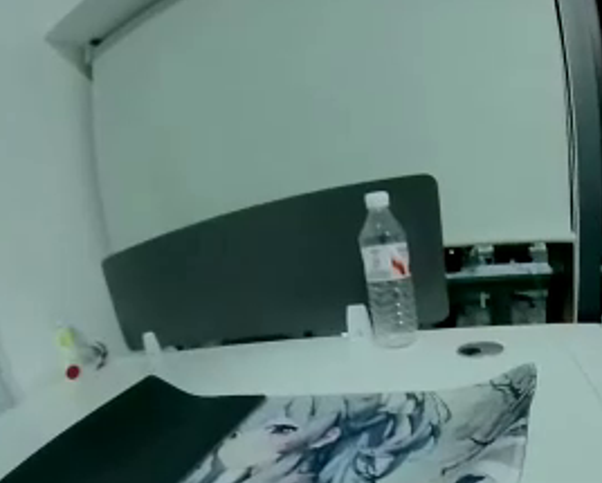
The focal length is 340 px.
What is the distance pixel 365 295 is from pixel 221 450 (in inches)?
13.99

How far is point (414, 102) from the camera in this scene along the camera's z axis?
28.24 inches

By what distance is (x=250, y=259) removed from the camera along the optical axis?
0.677 meters

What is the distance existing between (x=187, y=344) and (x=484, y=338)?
2.090 ft

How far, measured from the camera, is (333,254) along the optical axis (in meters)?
0.600

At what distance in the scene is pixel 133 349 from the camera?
0.879 metres

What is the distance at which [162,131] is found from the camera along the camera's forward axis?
1007mm

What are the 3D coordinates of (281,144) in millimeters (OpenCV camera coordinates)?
(-47, -218, 848)

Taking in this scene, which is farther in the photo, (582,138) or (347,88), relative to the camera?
(347,88)

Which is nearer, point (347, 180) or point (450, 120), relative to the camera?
point (450, 120)

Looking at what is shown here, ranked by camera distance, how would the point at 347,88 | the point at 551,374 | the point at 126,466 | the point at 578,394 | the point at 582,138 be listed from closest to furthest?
the point at 578,394, the point at 551,374, the point at 126,466, the point at 582,138, the point at 347,88

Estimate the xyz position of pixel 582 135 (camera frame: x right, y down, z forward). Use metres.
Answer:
(0.540, -0.275, 0.581)

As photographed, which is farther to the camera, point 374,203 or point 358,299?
point 358,299

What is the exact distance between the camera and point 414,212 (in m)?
0.529

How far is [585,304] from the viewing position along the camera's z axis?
56.4cm

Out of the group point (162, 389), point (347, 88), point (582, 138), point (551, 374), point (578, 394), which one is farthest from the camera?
point (347, 88)

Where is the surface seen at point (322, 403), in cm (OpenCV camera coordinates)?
(1.5, 17.3, 35.1)

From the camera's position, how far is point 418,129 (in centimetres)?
71.3

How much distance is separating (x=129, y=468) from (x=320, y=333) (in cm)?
40.1

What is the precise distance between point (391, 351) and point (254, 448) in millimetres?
258

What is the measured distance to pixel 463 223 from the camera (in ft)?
2.206

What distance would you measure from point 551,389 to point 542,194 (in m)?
0.498

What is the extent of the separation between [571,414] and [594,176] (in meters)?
0.628
